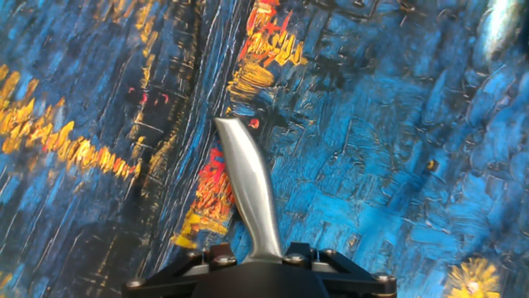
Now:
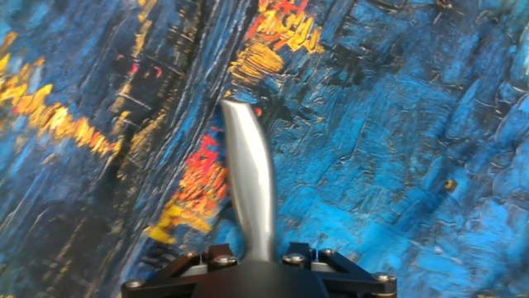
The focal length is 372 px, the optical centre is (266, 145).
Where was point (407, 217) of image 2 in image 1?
[397, 198]
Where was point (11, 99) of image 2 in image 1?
[40, 138]
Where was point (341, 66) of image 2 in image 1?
[324, 73]
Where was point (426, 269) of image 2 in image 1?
[420, 241]
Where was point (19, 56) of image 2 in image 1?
[42, 100]
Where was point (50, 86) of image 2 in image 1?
[72, 123]
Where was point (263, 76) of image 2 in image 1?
[257, 91]
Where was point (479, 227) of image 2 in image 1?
[463, 198]
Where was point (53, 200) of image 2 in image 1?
[86, 223]
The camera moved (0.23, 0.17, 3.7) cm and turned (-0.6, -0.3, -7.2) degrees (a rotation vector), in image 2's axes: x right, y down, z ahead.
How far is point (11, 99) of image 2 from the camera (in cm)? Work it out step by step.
Match in image 1: (40, 138)
Lens distortion: small
Without the rotation = (40, 138) rotated by (0.6, 0.3, 7.2) degrees = (45, 106)
Shift in x = 45 - 11 = 34 px
Pixels from centre = 45 - 266 = -221 px
Depth = (focal length · move right - pixels from centre · move ahead) / shift = (372 · 0.23 - (-221) · 3.7) / 34 = (85.56 - (-817.7)) / 34 = 903.26 / 34 = 26.6 cm
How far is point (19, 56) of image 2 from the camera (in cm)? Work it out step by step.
Match in image 1: (42, 100)
Lens distortion: small
Without the rotation = (42, 100) rotated by (0.6, 0.3, 7.2) degrees = (52, 69)
Shift in x = 52 - 19 = 33 px
Pixels from centre = 52 - 266 = -214 px
Depth = (focal length · move right - pixels from centre · move ahead) / shift = (372 · 0.23 - (-214) · 3.7) / 33 = (85.56 - (-791.8)) / 33 = 877.36 / 33 = 26.6 cm
